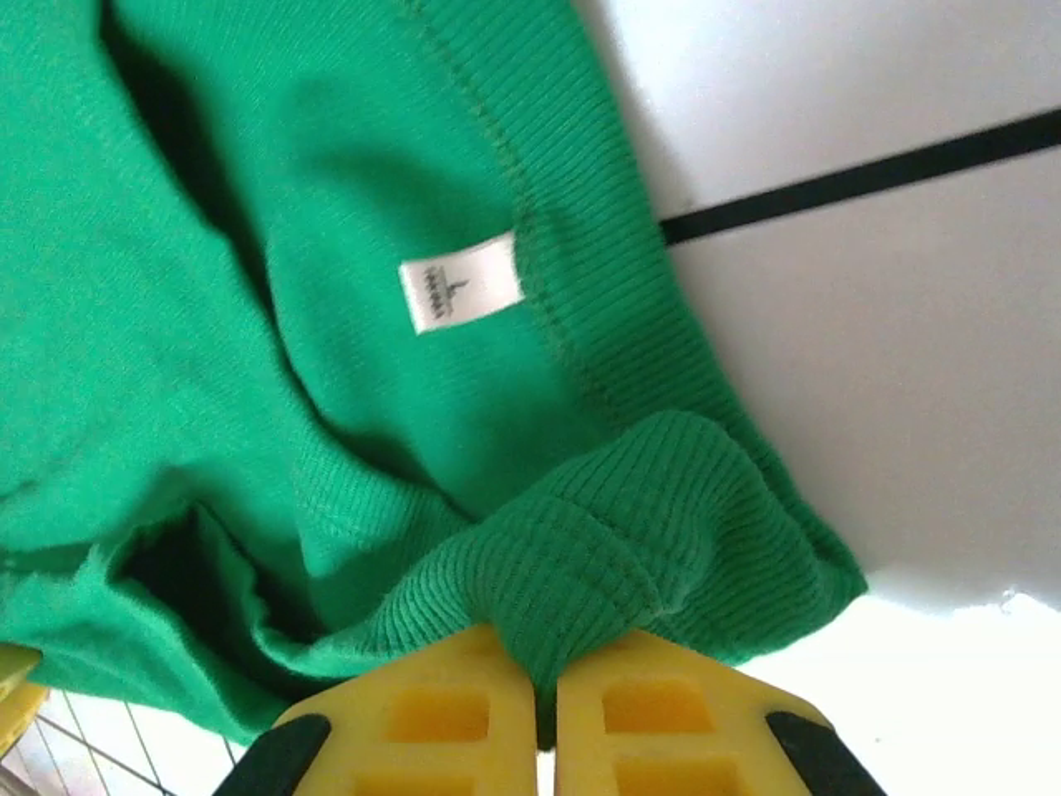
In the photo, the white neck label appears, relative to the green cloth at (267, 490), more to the right.
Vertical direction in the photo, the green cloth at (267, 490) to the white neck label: up.
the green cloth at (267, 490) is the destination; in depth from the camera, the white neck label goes farther
